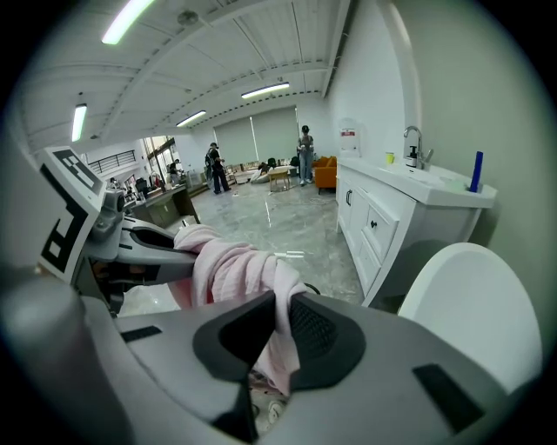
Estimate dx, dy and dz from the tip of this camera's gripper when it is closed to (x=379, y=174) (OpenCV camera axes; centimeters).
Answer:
(42.5, -27.7, 35.3)

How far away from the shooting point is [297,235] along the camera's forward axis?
1.539 m

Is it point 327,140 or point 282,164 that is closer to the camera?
point 327,140

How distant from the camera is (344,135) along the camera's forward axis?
156.3 cm

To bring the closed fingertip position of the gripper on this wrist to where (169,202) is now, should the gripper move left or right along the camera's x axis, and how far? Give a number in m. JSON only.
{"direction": "left", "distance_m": 1.803}

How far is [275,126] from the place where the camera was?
13.603 feet

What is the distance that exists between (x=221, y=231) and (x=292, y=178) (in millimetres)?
3411

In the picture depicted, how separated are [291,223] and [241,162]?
4393 millimetres

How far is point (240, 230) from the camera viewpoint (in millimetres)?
1838

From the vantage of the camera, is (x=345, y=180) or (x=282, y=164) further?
(x=282, y=164)

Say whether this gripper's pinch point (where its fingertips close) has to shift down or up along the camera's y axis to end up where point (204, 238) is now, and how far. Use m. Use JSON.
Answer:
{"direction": "up", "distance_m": 0.039}

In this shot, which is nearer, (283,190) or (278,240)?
(278,240)

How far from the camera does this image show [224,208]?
2.815m

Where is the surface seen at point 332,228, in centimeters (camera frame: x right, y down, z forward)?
(63.8, 1.4, 153.5)

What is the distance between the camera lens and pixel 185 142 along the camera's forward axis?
4.372m

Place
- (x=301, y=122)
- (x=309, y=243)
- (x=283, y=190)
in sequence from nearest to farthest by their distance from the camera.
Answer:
(x=309, y=243)
(x=283, y=190)
(x=301, y=122)

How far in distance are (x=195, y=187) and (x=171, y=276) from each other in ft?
20.073

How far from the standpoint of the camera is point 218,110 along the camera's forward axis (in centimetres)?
356.5

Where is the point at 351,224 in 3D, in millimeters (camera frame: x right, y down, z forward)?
(538, -18, 930)

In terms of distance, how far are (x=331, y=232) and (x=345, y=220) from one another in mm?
420

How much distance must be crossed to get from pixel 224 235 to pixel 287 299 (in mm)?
1873

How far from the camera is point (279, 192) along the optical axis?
3160 mm

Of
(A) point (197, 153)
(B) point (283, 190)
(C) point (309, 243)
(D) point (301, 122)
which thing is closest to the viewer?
(C) point (309, 243)

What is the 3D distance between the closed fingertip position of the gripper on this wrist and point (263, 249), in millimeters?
1334

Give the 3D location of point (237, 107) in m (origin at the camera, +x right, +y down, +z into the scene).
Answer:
(-1.597, -4.441, 3.744)

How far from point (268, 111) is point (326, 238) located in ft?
16.608

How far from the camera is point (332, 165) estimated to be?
8.066 feet
